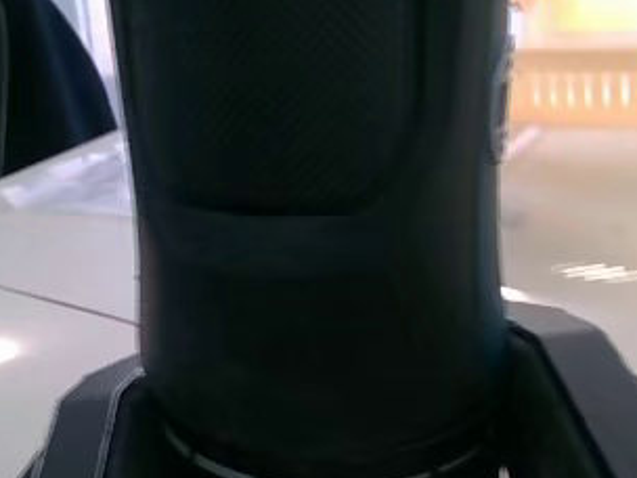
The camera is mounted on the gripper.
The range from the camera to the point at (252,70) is 6.5 cm.
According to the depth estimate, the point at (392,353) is 7.1 cm from the camera.
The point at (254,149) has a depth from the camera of 6.6 cm.
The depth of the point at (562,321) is 8.6 cm.
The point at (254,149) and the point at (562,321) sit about 4.0 cm from each other.
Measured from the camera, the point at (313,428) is 7.2 cm away.
